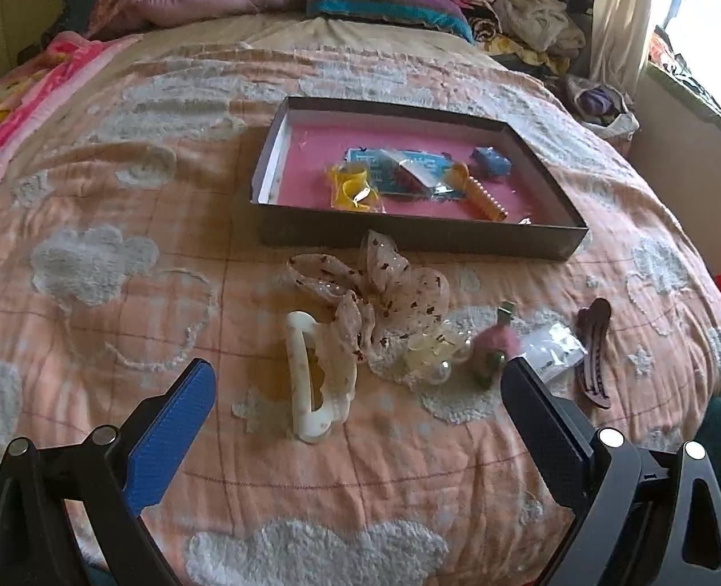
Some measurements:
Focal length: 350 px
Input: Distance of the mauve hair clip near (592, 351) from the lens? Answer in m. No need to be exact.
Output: 0.24 metres
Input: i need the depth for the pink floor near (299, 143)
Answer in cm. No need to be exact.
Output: 37 centimetres
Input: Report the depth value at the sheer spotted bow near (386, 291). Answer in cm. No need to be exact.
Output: 23 centimetres
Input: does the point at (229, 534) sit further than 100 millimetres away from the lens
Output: yes
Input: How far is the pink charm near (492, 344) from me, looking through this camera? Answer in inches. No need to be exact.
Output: 9 inches
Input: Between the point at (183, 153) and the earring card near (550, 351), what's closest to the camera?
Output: the earring card near (550, 351)
